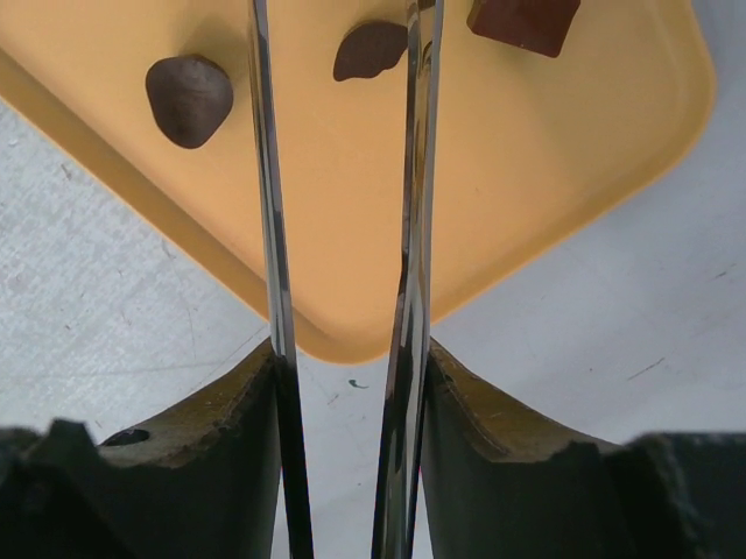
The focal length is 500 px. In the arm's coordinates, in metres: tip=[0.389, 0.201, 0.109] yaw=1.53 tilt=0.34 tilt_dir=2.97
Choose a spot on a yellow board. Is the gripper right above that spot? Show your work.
Yellow board: at (567, 128)
Where the gripper would land: (339, 206)
Error right in the picture: about 0.102 m
Error up in the picture: about 0.034 m
Picture right, in the arm's axes = (cos(yaw), sin(yaw)) = (cos(1.53), sin(1.53)) = (0.041, 0.999)
Picture up, in the arm's axes = (-sin(yaw), cos(yaw)) = (-0.999, 0.041)
Move = error right * picture right + error up * picture up = 0.102 * (0.041, 0.999) + 0.034 * (-0.999, 0.041) = (-0.030, 0.103) m
New position = tip + move = (0.389, 0.201) + (-0.030, 0.103) = (0.359, 0.304) m
Distance to move = sqrt((-0.030)^2 + 0.103^2) = 0.107 m
Lined up (within 0.02 m)? 0.107 >= 0.02, so no
